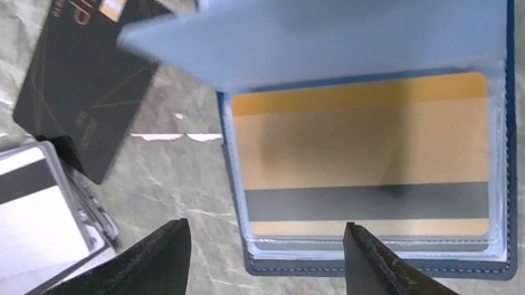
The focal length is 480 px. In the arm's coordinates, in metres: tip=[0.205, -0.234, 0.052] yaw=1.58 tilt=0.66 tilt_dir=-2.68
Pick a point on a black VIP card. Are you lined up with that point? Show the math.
Black VIP card: at (87, 79)
Going straight down, the gripper lands at: (305, 192)
Error right in the image ≈ -0.096 m
Error up in the image ≈ 0.040 m
Image right, in the arm's axes = (cos(yaw), sin(yaw)) = (cos(1.58), sin(1.58)) = (-0.009, 1.000)
Image up, in the arm's axes = (-sin(yaw), cos(yaw)) = (-1.000, -0.009)
Move = error right * image right + error up * image up = -0.096 * (-0.009, 1.000) + 0.040 * (-1.000, -0.009) = (-0.039, -0.096) m
New position = tip + move = (0.205, -0.234) + (-0.039, -0.096) = (0.166, -0.330) m
Length of the move = sqrt((-0.039)^2 + (-0.096)^2) = 0.104 m
Lined up (within 0.02 m)? 0.104 >= 0.02, so no
